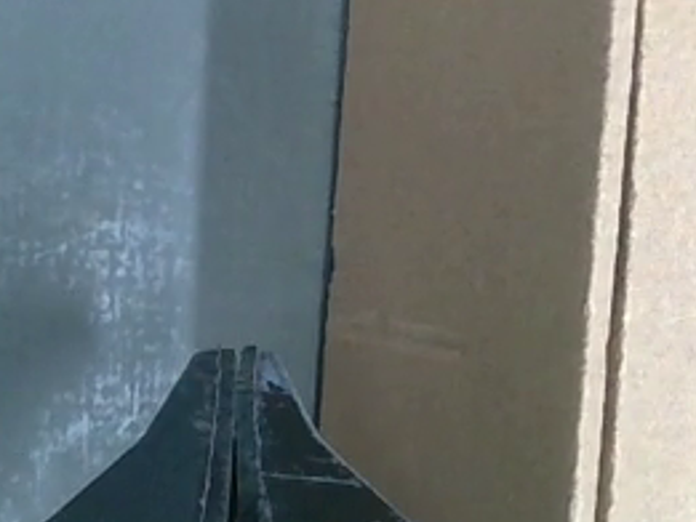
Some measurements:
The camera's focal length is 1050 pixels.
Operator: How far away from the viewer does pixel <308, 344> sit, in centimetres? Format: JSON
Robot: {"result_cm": 18.9}
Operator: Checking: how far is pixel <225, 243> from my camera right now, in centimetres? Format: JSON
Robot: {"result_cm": 17.8}
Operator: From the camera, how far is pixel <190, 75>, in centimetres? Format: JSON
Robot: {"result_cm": 17.1}
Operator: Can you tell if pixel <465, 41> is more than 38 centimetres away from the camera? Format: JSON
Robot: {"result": false}
